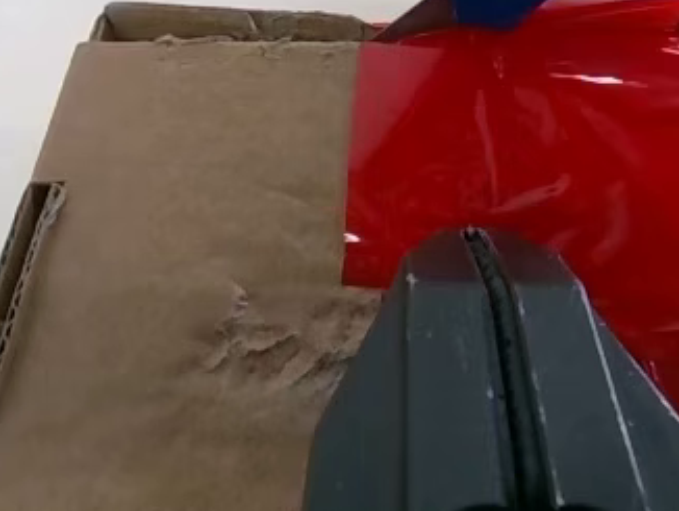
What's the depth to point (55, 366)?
It's 9.8 cm away.
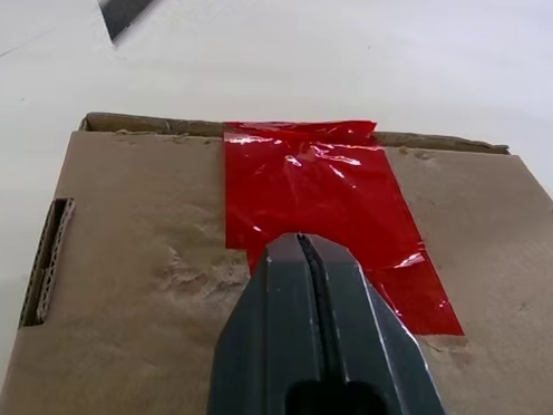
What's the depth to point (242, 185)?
It's 11.8 cm away.
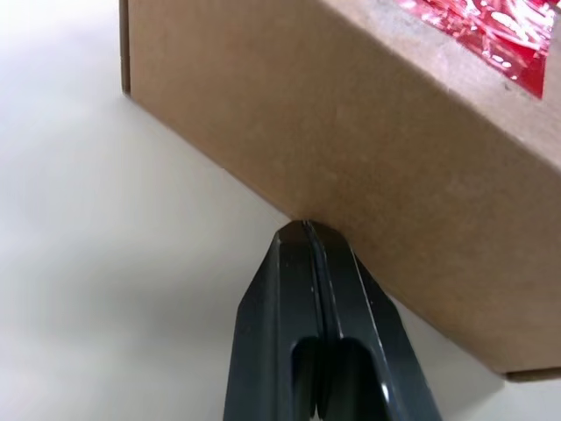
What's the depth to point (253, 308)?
It's 6.4 cm away.
